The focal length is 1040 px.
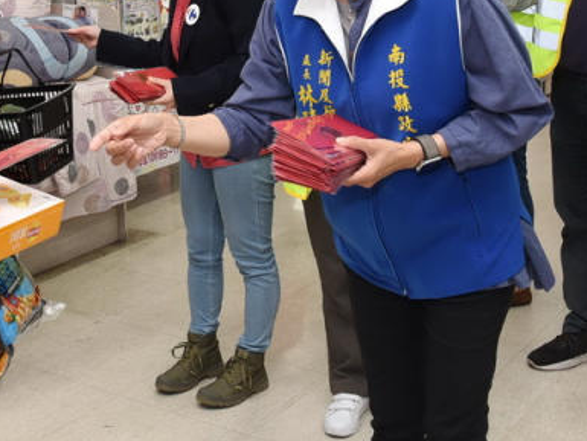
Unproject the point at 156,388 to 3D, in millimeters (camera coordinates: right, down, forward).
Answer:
(-474, 572, 3637)

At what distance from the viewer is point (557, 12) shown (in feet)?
10.6

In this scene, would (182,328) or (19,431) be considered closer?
(19,431)

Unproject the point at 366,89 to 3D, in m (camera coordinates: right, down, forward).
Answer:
(0.14, -0.25, 1.97)

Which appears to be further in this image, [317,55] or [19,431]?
[19,431]

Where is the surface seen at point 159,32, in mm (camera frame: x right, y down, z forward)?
(-814, -1137, 6207)

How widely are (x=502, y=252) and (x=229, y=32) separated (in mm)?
1387

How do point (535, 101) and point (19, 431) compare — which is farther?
point (19, 431)

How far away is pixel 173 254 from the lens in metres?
5.02

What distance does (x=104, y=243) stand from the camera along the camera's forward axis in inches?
203

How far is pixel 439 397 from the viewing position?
7.00 feet

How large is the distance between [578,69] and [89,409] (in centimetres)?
193

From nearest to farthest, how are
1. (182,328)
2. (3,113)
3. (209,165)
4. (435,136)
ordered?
(435,136), (3,113), (209,165), (182,328)

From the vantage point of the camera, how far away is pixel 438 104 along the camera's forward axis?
1950 mm

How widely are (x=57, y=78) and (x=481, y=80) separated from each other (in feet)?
8.80

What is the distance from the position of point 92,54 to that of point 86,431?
1.87m

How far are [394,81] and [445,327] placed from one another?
1.63 feet

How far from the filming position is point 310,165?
6.04 feet

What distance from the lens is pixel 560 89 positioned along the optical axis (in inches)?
132

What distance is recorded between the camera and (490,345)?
2.11 m

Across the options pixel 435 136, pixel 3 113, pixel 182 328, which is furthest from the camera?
pixel 182 328

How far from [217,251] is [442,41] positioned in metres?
1.76

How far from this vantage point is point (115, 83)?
8.66 feet
